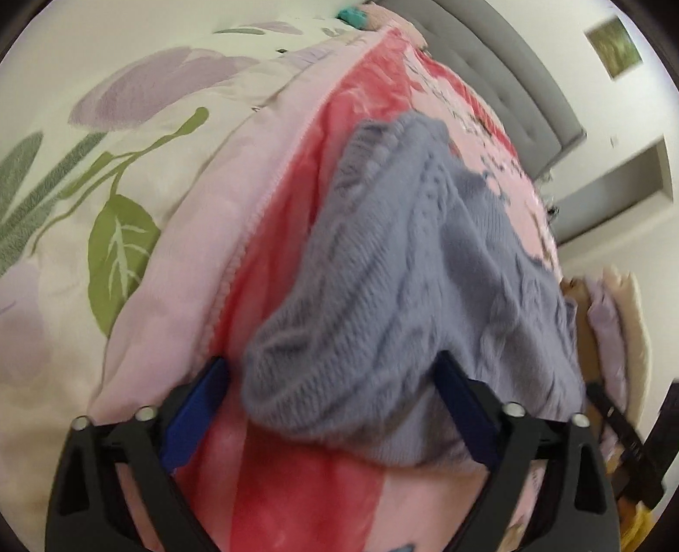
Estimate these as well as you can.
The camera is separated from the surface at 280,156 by 16 centimeters.
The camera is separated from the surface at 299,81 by 23 centimeters.
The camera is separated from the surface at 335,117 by 23 centimeters.
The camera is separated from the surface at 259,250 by 13 centimeters.
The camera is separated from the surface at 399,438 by 11 centimeters.
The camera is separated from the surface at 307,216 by 16 centimeters.
